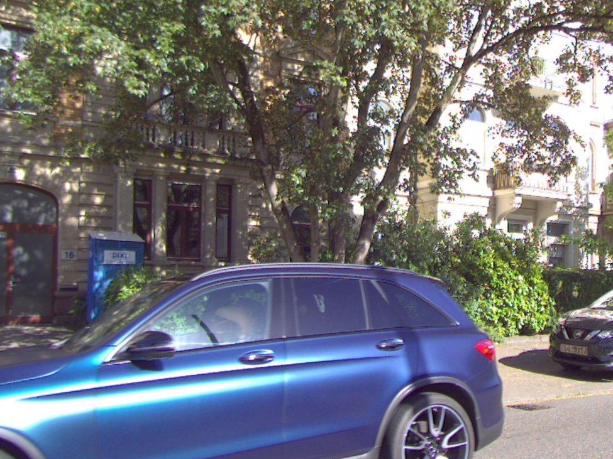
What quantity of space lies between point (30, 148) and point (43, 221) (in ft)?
6.30

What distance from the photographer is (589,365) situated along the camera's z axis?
35.7 ft

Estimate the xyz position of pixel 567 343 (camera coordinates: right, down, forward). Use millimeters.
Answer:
(4461, 1877, 10164)

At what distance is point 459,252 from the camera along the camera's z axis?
53.5 ft

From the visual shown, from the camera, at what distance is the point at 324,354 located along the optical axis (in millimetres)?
3979

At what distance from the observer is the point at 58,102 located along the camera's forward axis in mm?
10837

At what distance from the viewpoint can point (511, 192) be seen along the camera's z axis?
21.8 meters

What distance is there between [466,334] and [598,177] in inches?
1034

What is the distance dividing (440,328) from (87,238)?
12.4 metres

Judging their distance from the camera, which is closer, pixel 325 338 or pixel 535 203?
pixel 325 338

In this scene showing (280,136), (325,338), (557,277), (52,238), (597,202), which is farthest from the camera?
(597,202)

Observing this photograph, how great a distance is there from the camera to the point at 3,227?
17371 millimetres

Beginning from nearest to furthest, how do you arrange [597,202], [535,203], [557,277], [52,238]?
1. [557,277]
2. [52,238]
3. [535,203]
4. [597,202]

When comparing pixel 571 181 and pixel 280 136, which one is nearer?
pixel 280 136

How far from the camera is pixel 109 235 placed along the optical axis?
15.1 metres

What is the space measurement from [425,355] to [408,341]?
216 mm

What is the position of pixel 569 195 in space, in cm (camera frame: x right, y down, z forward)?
(1075, -134, 2456)

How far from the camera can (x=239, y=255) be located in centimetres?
1845

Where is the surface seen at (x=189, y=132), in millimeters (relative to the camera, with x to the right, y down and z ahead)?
(-3515, -2824, 19389)

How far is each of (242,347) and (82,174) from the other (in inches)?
608

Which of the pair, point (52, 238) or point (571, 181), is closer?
point (52, 238)

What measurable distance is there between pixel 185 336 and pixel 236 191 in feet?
49.2

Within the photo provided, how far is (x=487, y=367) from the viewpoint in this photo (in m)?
4.41
